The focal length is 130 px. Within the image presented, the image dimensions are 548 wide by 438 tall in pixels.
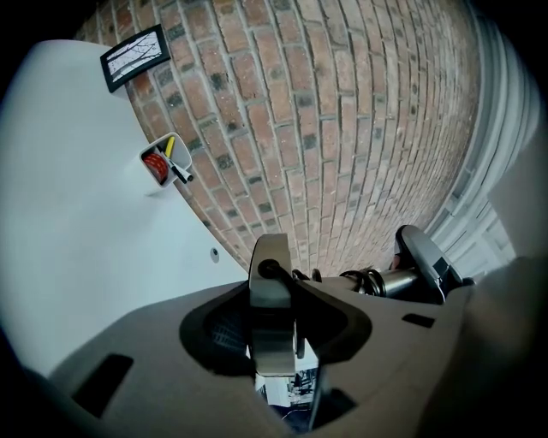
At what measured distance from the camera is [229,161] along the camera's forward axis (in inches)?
12.55

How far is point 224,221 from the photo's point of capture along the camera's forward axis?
1.520ft

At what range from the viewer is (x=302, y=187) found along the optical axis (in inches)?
16.14

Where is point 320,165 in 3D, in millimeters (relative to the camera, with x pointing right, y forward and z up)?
(140, 361, 162)

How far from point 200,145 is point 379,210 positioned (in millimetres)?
791

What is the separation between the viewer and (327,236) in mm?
631

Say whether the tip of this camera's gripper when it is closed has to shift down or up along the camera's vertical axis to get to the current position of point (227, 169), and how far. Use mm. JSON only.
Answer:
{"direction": "up", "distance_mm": 190}

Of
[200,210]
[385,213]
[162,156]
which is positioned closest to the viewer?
[162,156]

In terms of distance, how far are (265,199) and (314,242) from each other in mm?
381

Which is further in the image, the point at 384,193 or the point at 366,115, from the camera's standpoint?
the point at 384,193

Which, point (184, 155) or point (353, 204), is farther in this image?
point (353, 204)

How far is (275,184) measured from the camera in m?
0.39

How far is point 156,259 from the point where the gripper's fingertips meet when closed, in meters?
0.28

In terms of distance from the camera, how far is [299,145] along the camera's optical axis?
315 mm

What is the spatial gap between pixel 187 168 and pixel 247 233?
32.8 centimetres

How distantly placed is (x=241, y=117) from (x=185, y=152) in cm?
16.5

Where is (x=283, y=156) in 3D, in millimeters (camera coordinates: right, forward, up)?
(27, 331, 169)

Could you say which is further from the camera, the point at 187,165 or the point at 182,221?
the point at 182,221

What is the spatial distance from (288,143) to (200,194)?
11.87 inches

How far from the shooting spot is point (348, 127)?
0.28 meters

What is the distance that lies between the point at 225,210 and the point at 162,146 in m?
0.27

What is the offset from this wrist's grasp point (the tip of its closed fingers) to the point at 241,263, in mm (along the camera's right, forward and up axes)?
(-194, 585, -195)

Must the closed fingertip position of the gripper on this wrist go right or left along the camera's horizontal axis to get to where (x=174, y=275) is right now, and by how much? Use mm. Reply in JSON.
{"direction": "left", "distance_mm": 247}

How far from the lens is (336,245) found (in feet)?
2.33

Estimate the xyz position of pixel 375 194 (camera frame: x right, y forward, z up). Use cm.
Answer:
(44.0, 47.4, 10.6)

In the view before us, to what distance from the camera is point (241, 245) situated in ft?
1.89

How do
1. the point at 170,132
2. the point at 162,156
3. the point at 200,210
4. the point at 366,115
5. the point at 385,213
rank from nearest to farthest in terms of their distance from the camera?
the point at 162,156, the point at 170,132, the point at 366,115, the point at 200,210, the point at 385,213
